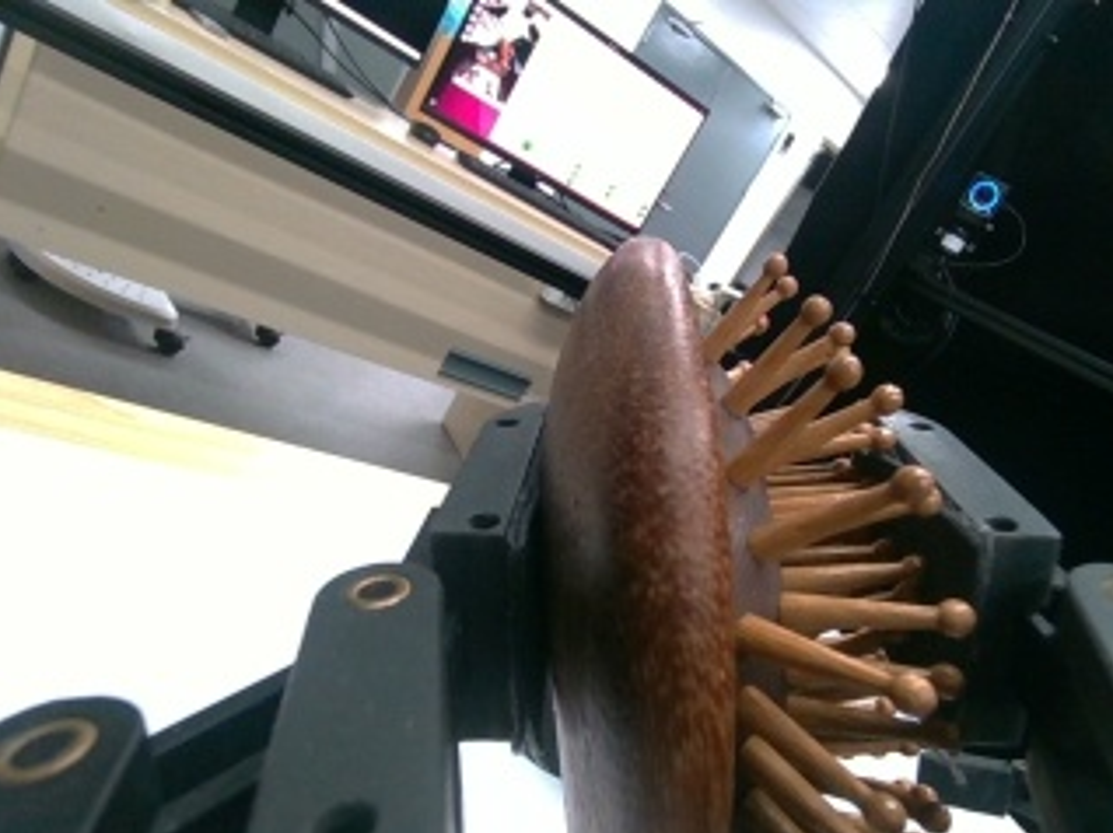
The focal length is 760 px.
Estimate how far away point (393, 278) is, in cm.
146.2
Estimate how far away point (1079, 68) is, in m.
1.407
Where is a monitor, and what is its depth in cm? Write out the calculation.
Location: (537, 92)
Endpoints: (435, 41), (682, 159)
Span in the image = √((682 − 435)² + (159 − 41)²) = 274 px
Actual span ≈ 63.5 cm
Distance = focal length × actual span / span in the image = 760 × 63.5 / 274 = 176.1 cm
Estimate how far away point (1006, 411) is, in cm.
142.6
